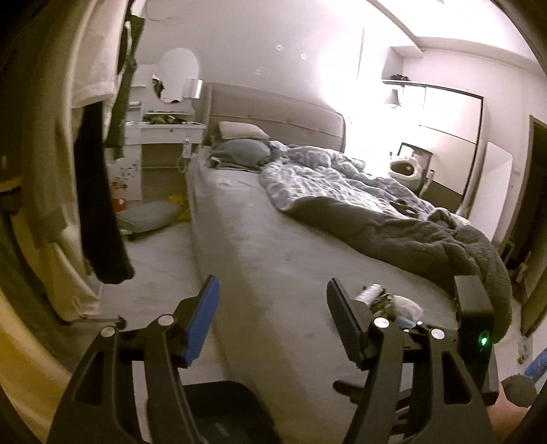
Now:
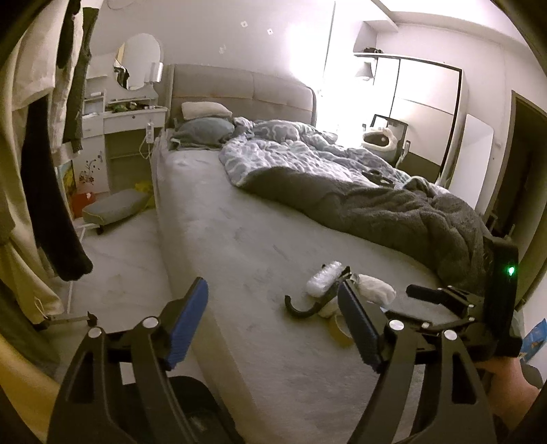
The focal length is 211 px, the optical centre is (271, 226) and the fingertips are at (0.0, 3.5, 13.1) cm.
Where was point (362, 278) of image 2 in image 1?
[396, 298]
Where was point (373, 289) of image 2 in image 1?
[405, 306]
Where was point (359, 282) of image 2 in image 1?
[394, 301]
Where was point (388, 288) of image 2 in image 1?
[416, 306]
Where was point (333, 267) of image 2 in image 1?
[373, 288]
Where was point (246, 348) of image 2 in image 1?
[303, 352]
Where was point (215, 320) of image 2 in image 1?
[274, 329]
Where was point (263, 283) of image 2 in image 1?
[315, 299]
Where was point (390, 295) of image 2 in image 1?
[418, 312]
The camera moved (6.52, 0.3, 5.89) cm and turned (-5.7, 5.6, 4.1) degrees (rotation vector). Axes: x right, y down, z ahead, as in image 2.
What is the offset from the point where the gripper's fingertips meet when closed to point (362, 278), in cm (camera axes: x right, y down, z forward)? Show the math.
In image 1: (396, 298)
Lens distortion: too large to triangulate
Depth by eye ~ 29.2 cm
Right of the camera ~ 13.8 cm
Down from the camera ~ 8.0 cm
Offset = (right, down, depth) - fingertips = (13.8, 8.0, 29.2) - (0.0, 3.5, 13.1) = (13.8, 4.5, 16.1) cm
If I closed now, would that point be between the fingertips? no
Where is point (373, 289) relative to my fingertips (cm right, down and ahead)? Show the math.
In image 1: (405, 306)
Lens distortion: too large to triangulate
Depth by eye ~ 27.0 cm
Right of the camera ~ 14.8 cm
Down from the camera ~ 9.1 cm
Offset = (right, down, depth) - fingertips = (14.8, 9.1, 27.0) - (0.0, 3.5, 13.1) = (14.8, 5.6, 13.9) cm
If I closed now, would that point be between the fingertips? no
